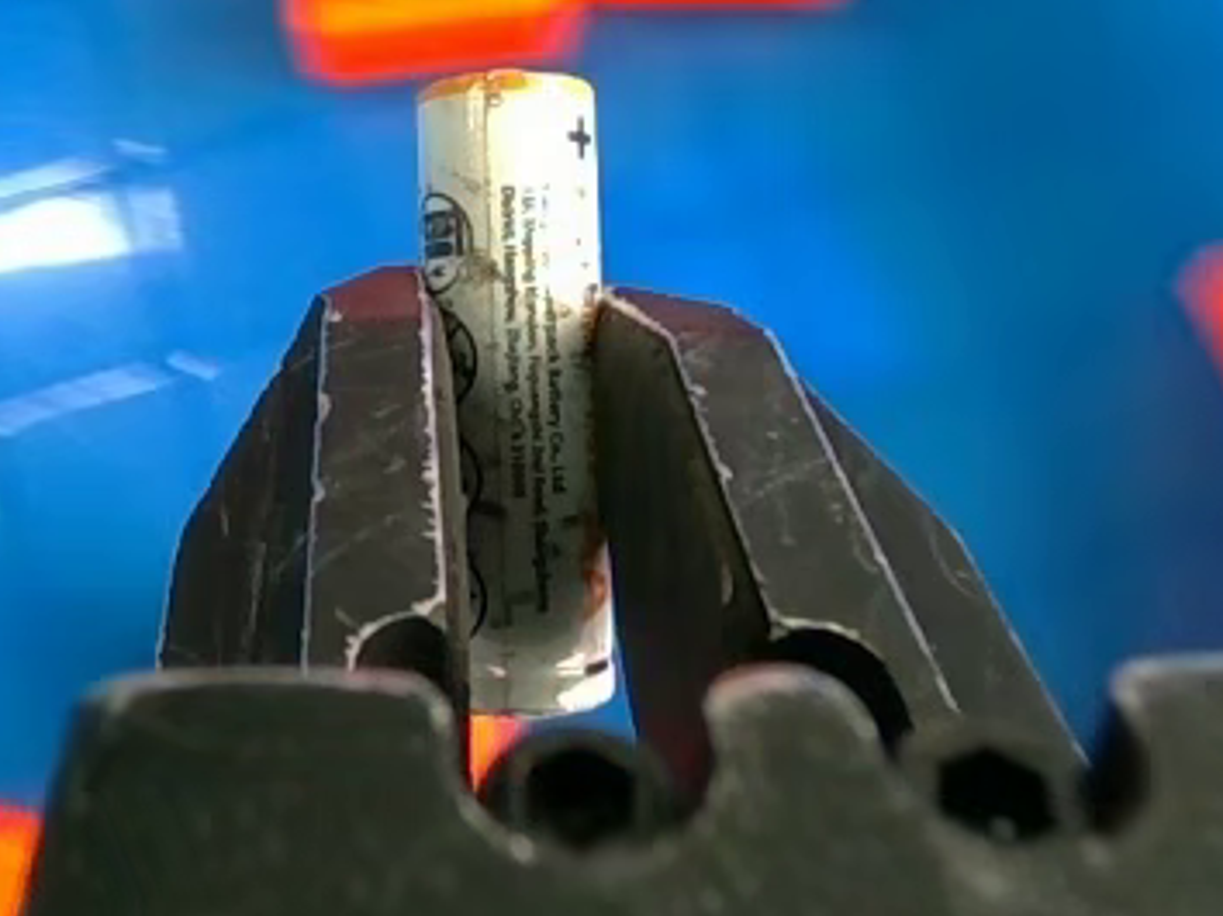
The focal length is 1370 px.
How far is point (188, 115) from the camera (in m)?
0.167
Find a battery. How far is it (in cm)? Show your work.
Pixel: (509, 371)
Endpoints: (505, 73), (526, 709)
Size in the image = sqrt((526 - 505)**2 + (709 - 73)**2) = 636 px
Real size ~ 5.1 cm
Distance = focal length * real size / size in the image = 1370 * 5.1 / 636 = 11.0 cm
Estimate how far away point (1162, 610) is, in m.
0.150
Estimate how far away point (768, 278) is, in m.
0.161
